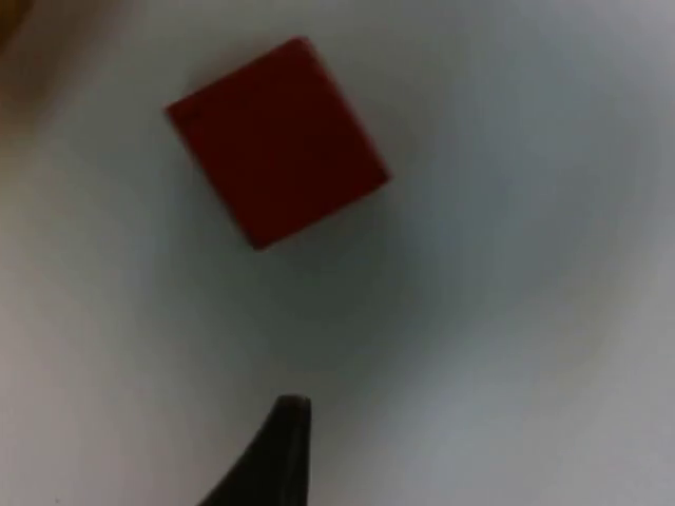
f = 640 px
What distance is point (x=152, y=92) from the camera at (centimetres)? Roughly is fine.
24 centimetres
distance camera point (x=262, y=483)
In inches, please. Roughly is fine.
3 inches
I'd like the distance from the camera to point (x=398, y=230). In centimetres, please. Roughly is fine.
24 centimetres
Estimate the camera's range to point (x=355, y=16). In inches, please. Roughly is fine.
9 inches
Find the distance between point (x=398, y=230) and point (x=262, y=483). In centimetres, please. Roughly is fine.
16 centimetres
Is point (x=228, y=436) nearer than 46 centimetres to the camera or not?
yes
